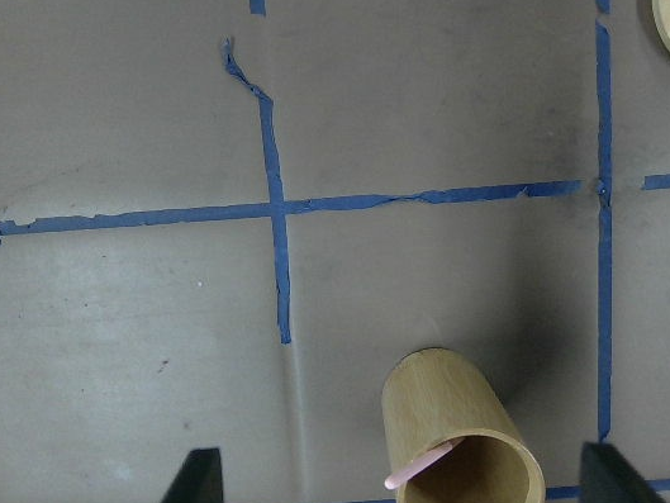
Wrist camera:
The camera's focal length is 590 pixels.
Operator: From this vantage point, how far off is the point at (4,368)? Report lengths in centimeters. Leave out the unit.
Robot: 45.1
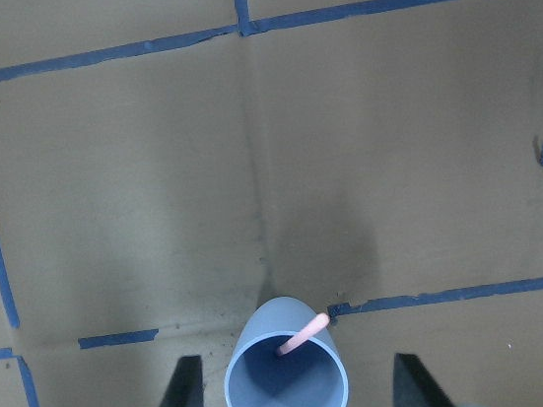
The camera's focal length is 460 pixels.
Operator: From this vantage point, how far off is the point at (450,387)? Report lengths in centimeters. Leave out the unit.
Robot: 39.2
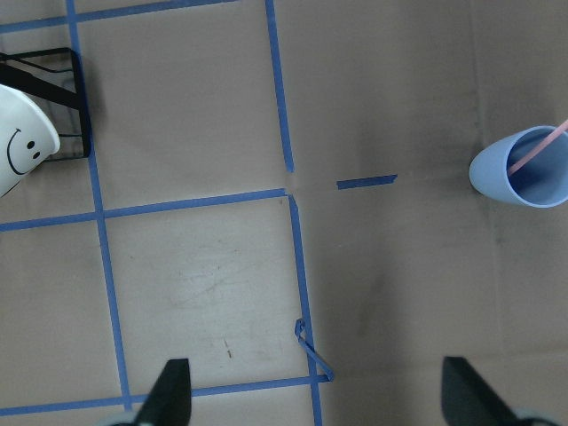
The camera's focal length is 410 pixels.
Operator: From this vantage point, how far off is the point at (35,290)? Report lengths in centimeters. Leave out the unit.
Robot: 51.7
